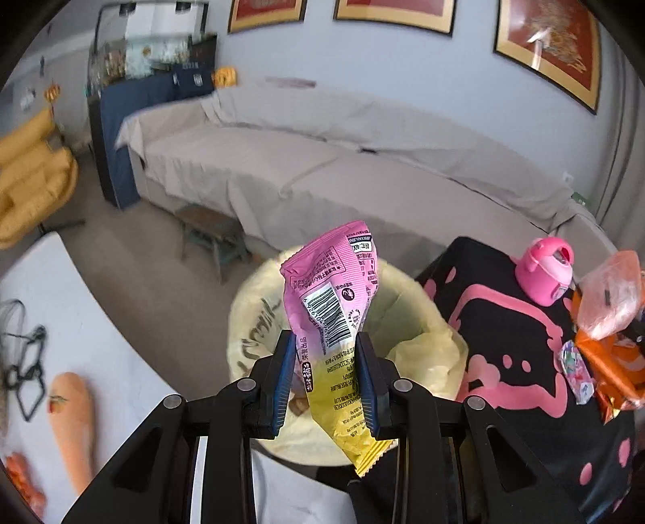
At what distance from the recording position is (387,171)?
90.4 cm

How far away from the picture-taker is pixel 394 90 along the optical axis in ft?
3.449

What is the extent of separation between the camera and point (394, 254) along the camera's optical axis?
0.665 meters

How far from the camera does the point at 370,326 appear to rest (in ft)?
1.100

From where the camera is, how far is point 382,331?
0.320 metres

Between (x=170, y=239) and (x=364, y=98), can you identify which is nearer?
(x=364, y=98)

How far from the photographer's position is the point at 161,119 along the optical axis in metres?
1.023

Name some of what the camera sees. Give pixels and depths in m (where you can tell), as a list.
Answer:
- yellow bag [419,323]: 0.272 m
- black table [520,363]: 0.234 m
- small colourful wrapper [577,371]
- grey sofa [323,169]: 0.834 m

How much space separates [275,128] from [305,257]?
1402 mm

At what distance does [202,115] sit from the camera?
126.3 centimetres

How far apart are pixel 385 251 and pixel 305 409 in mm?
564

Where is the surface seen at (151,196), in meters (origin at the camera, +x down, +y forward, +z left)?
(-0.458, 1.189, 1.041)

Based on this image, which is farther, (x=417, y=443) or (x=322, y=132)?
(x=322, y=132)

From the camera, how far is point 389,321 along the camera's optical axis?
1.026ft

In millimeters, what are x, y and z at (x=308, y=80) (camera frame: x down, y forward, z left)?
(-1204, 1214, 96)

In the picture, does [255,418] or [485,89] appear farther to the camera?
[485,89]

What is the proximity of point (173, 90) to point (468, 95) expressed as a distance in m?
1.800

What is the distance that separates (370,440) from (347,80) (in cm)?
158.6
